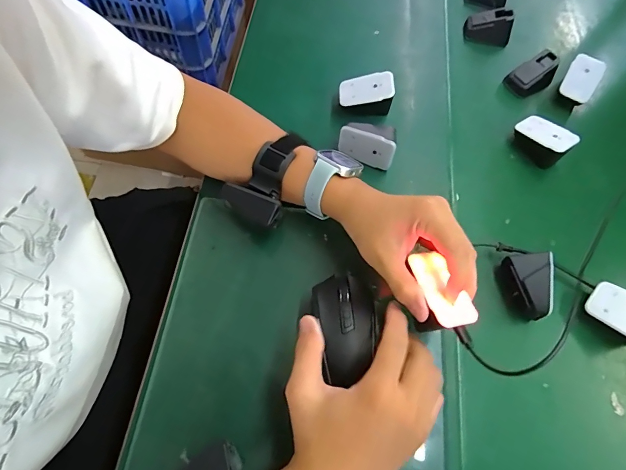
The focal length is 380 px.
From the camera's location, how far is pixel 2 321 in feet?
1.00

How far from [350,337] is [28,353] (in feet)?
0.89

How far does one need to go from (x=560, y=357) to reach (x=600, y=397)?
56 mm

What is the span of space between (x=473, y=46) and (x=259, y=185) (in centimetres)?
43.7

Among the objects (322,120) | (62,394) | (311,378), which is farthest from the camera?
(322,120)

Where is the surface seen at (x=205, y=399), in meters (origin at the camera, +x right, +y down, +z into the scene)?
(-0.108, 0.165, 0.380)

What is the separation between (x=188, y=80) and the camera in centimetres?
41.5

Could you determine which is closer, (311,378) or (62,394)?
(311,378)

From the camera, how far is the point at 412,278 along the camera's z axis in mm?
312

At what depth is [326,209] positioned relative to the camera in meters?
0.38

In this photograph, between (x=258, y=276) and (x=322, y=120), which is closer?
(x=258, y=276)

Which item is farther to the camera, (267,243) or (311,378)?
(267,243)

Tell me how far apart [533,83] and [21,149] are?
0.60 m

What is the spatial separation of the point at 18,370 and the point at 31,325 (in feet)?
0.14

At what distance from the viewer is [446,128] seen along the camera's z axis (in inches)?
20.56

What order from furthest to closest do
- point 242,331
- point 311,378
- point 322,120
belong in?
point 322,120 > point 242,331 > point 311,378

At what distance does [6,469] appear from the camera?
28.9cm

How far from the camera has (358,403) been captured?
0.28 m

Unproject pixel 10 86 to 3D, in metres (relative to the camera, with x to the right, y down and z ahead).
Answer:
(-0.204, -0.100, 0.256)

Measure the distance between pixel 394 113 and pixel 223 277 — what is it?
30.9 cm

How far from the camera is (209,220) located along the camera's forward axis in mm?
436

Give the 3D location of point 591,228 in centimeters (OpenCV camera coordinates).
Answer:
(36.9, -0.8, 49.3)

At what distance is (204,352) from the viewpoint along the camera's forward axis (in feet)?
1.32
